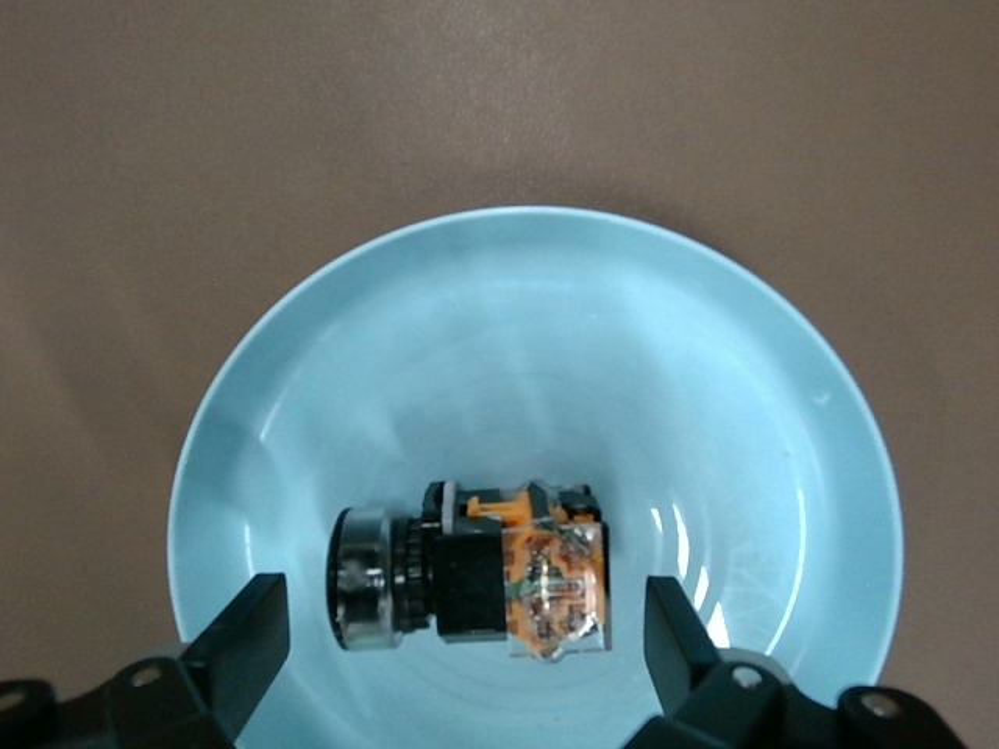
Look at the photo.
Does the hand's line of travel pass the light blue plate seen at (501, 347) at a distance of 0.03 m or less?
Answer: nope
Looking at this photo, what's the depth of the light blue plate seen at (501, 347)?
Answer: The light blue plate seen at (501, 347) sits about 0.160 m away.
